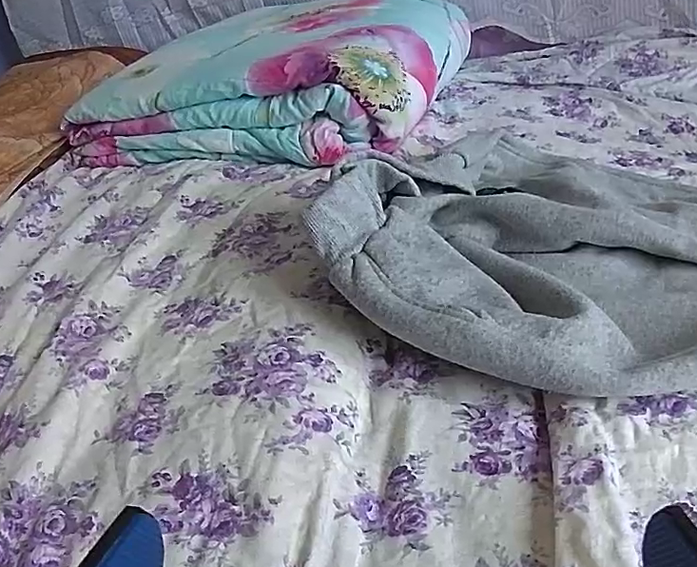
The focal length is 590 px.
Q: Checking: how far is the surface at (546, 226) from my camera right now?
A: I'd say 41.2 centimeters.
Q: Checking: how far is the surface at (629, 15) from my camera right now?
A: I'd say 74.4 centimeters.
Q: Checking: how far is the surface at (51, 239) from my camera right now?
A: I'd say 52.2 centimeters.
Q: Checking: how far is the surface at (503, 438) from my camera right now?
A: I'd say 28.6 centimeters.
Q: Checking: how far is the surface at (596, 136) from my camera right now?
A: I'd say 65.4 centimeters.
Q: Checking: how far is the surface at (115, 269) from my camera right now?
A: I'd say 44.6 centimeters.
